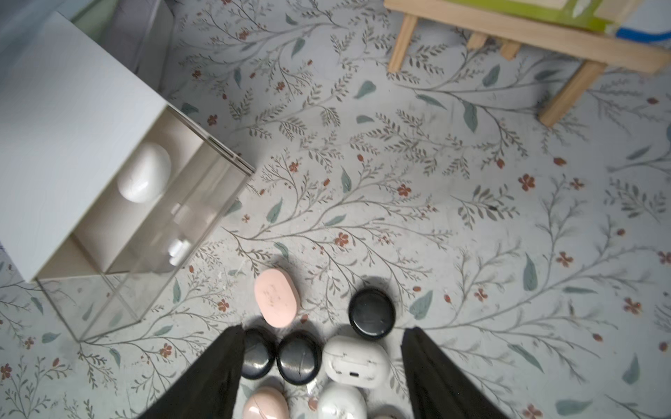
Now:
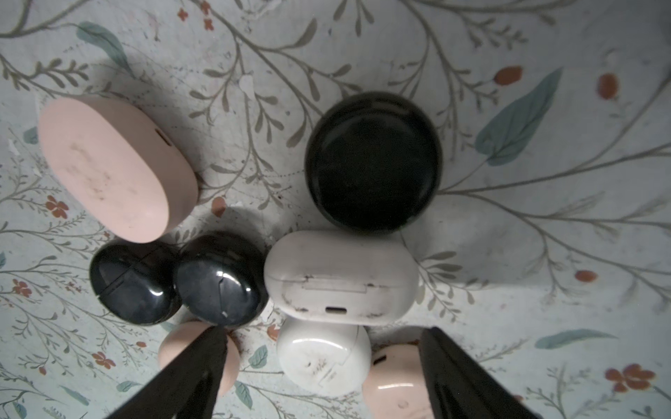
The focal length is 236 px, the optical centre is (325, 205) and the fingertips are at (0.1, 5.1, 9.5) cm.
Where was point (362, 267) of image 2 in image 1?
[366, 353]
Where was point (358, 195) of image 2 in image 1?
[367, 321]
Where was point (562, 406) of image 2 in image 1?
out of view
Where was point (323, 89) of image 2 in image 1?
[357, 280]
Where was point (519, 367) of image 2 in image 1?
out of view
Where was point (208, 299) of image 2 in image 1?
[294, 362]
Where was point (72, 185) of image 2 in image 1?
[261, 298]
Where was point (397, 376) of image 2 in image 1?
out of view
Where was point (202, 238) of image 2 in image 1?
[298, 331]
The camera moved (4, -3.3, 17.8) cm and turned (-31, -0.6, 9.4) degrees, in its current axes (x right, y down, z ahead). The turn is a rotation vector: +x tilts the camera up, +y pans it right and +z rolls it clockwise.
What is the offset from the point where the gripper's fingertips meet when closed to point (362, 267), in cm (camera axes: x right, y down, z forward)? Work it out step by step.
In image 1: (366, 353)
Lens distortion: small, but non-square pixels can throw off triangulation
Estimated depth ~ 9.4 cm
Right of the camera ~ 1.5 cm
Down from the camera ~ 2.3 cm
Offset = (right, down, depth) - fingertips = (1.5, 2.3, 9.4) - (0.1, 5.1, 9.5) = (1.4, -2.8, -0.1) cm
Would the fingertips close on that exact spot? no
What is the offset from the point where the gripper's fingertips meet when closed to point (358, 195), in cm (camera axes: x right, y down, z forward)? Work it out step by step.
In image 1: (367, 321)
Lens distortion: small, but non-square pixels can throw off triangulation
Estimated depth ~ 8.5 cm
Right of the camera = (x - centre x) * depth / focal length = (358 - 325) * 8.5 / 236 = 1.2 cm
Down from the camera = (y - centre y) * depth / focal length = (195 - 205) * 8.5 / 236 = -0.4 cm
Offset = (right, down, depth) - fingertips = (1.2, -0.4, 8.5) - (0.1, 5.1, 9.5) = (1.1, -5.5, -1.0) cm
Would the fingertips close on that exact spot? no
